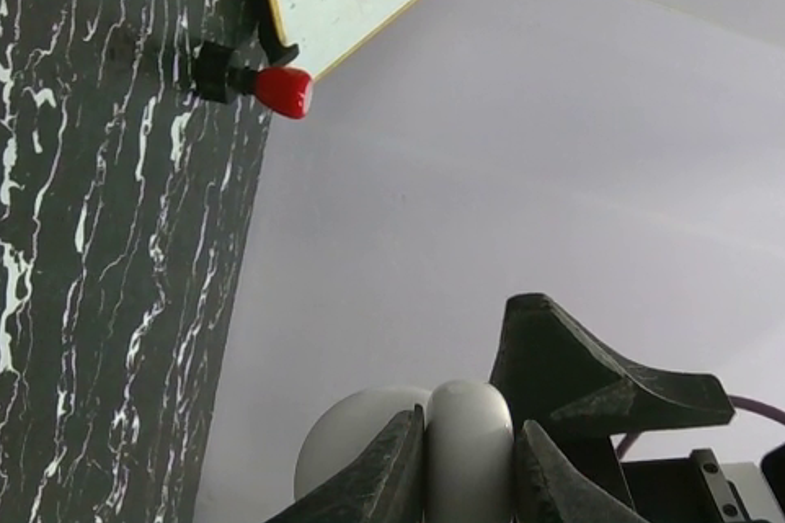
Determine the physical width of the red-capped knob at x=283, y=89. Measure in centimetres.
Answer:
4.0
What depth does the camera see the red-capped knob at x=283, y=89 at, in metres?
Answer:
0.458
